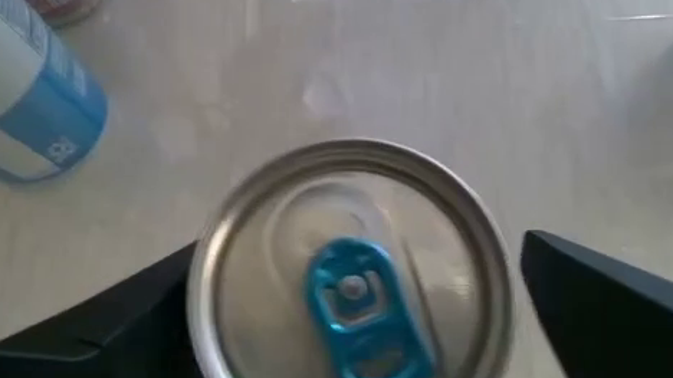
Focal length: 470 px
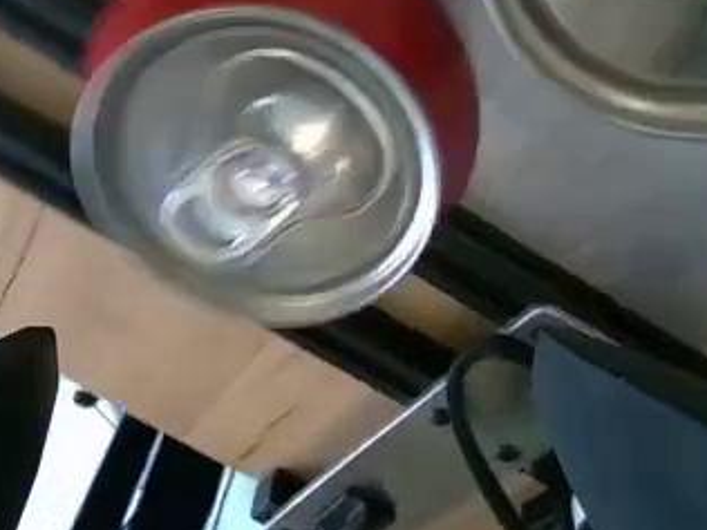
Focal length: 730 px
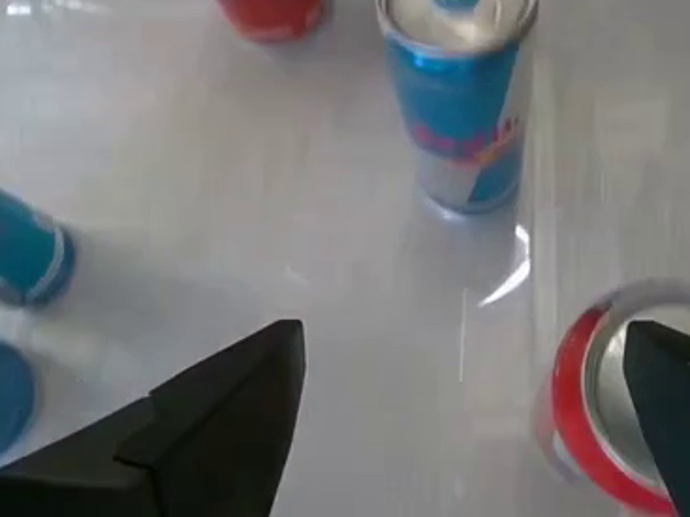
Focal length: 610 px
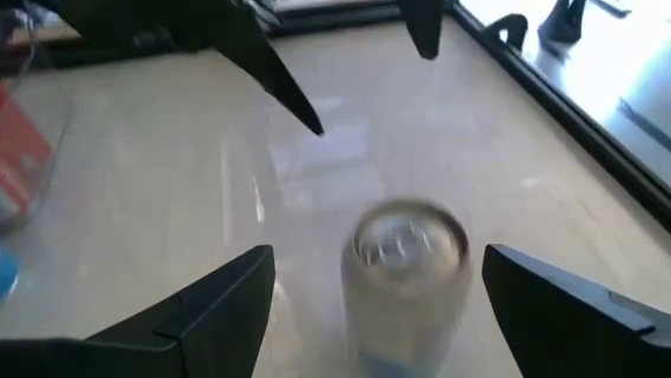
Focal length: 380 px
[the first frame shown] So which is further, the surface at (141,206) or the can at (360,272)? The surface at (141,206) is further.
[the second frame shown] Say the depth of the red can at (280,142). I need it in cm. The camera is 10.8 centimeters from the red can at (280,142).
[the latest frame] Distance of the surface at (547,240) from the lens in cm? Depth: 31.9 centimeters.
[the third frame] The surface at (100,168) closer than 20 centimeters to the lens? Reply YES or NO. NO.
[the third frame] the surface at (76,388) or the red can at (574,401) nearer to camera Closer: the red can at (574,401)
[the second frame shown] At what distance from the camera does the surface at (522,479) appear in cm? Somewhere near 29.4 centimeters.
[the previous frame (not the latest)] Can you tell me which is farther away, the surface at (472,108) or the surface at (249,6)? My answer is the surface at (249,6).
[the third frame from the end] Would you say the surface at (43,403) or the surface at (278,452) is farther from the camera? The surface at (278,452) is more distant.
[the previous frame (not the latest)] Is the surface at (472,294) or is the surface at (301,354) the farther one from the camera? I think the surface at (472,294).
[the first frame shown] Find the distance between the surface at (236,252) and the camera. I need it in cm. About 7.6 centimeters.
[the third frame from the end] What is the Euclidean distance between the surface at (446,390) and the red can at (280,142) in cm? Somewhere around 18.0 centimeters.
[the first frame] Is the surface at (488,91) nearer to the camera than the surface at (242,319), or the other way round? the surface at (242,319)
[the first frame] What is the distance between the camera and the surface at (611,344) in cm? I'd estimate 7.8 centimeters.
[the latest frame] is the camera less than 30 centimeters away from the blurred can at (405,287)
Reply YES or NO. YES.
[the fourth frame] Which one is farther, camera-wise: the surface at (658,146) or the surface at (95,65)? The surface at (658,146) lies farther out.
